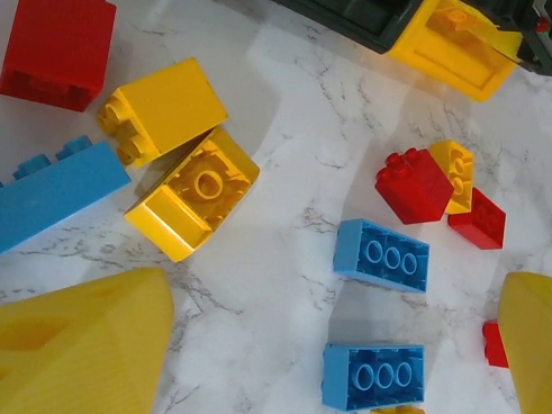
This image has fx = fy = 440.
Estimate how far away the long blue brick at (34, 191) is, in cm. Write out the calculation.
Actual size ≈ 2.4 cm
Opposite edges: (20, 165), (52, 224)
Size in pixels = √((52 − 20)² + (224 − 165)²) = 67 px
Distance = focal length × actual size ÷ size in pixels = 440 × 2.4 ÷ 67 = 15.8 cm
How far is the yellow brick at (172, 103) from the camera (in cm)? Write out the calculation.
Actual size ≈ 4.8 cm
Opposite edges: (111, 136), (209, 85)
Size in pixels = √((209 − 111)² + (136 − 85)²) = 110 px
Distance = focal length × actual size ÷ size in pixels = 440 × 4.8 ÷ 110 = 19.2 cm
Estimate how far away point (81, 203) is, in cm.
15.6
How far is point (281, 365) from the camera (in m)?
0.230
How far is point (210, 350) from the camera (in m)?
0.207
